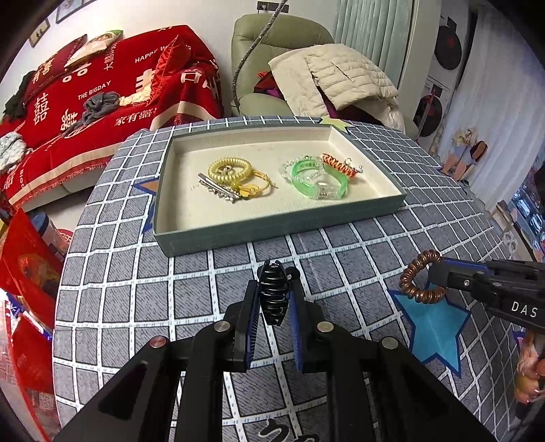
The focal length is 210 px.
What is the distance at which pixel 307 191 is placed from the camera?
0.246 m

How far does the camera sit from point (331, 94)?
0.585 metres

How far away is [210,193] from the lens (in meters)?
0.242

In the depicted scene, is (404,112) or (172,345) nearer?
(172,345)

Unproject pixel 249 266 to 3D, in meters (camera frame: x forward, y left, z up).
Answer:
(0.188, 0.023, -0.031)

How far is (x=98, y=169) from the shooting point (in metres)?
0.778

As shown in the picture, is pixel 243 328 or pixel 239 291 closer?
pixel 243 328

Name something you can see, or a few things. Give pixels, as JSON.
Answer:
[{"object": "copper coil hair tie", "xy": [417, 281]}, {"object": "yellow coil hair tie", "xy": [230, 169]}, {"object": "orange braided band", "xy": [339, 164]}, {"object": "red-covered sofa", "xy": [102, 95]}, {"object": "green bangle", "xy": [318, 180]}, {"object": "green armchair", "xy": [273, 51]}]

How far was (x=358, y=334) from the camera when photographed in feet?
0.499

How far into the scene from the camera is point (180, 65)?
75.6 cm

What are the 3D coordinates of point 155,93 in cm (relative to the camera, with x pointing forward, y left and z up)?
(75.7, 60.0, 70.0)

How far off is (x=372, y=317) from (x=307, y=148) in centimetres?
28.7

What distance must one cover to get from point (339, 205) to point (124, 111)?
119.4 cm

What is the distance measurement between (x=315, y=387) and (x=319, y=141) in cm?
38.4

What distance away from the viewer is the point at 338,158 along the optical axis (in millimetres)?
333

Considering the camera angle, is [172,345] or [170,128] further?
[170,128]

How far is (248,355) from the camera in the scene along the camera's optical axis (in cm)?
6.5

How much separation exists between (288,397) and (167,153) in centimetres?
30.8
